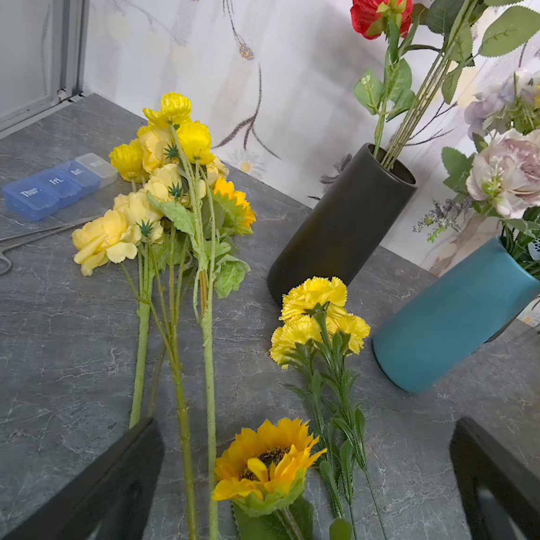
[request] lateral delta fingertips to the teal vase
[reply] Best guess: 18.5 centimetres to the right.
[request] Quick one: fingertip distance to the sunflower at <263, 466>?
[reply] Estimated at 16.4 centimetres.
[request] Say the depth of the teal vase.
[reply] Roughly 34.4 centimetres from the viewpoint.
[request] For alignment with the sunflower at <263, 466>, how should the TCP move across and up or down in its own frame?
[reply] Shift 2.9 centimetres to the left and 14.2 centimetres down.
